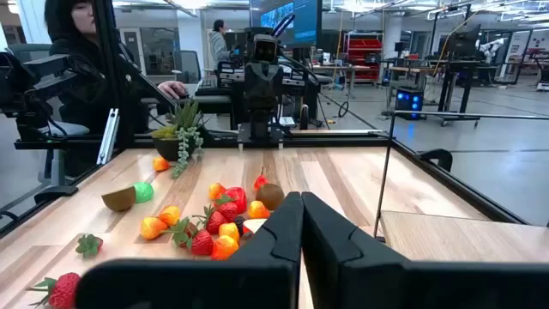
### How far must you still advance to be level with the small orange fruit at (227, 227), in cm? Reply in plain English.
Looks like 21.6 cm.

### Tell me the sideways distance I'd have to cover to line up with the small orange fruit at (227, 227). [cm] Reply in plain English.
Probably 7.4 cm to the left.

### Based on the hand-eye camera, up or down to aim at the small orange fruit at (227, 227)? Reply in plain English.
That's a move down.

